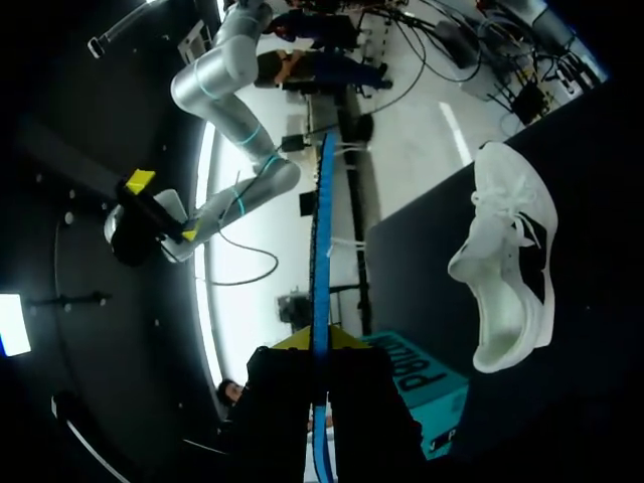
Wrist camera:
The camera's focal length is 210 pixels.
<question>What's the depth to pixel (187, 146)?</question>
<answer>288.8 centimetres</answer>
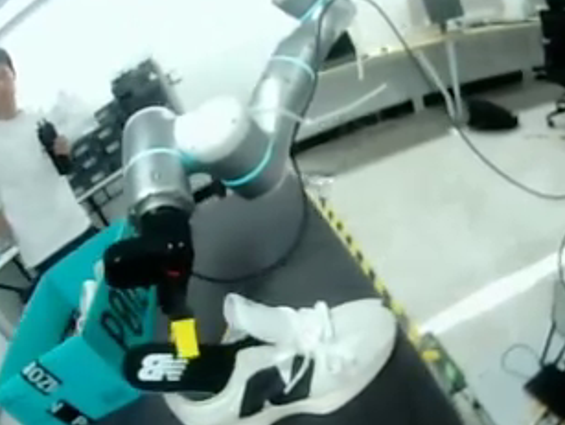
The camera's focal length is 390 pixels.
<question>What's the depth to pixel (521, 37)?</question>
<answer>331.6 centimetres</answer>
